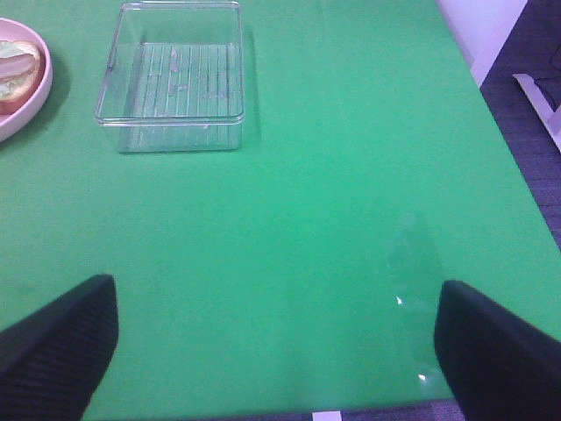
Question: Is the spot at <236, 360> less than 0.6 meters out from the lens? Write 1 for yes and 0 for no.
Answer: 1

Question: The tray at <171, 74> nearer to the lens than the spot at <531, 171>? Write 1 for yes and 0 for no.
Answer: 1

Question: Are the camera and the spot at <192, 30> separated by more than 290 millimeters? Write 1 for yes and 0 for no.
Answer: 1

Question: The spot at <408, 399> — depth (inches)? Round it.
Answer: About 12 inches.

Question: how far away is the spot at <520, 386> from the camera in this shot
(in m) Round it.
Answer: About 0.09 meters.

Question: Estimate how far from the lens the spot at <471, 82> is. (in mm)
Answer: About 513 millimeters.

